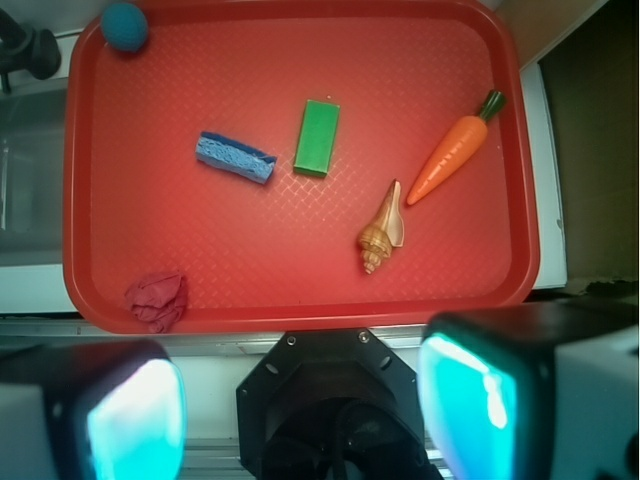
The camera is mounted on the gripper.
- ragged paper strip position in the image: Ragged paper strip not found
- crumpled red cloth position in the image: (157, 298)
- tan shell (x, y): (384, 229)
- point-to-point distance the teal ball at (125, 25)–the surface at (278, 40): 13.8 cm
